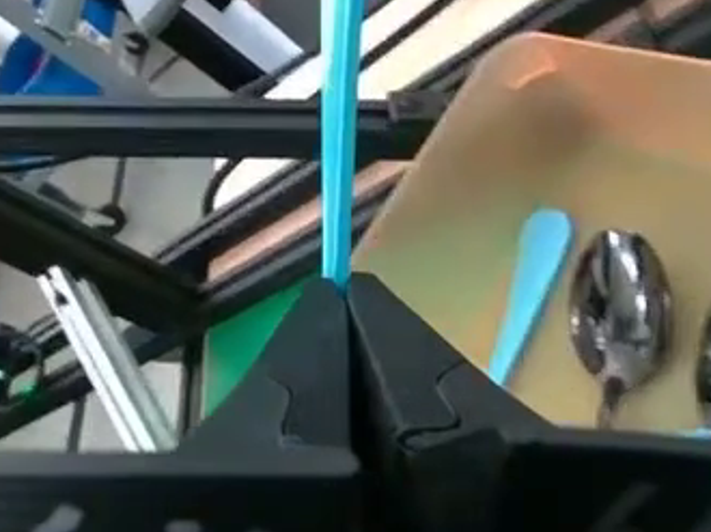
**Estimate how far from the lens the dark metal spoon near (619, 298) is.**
0.232 metres

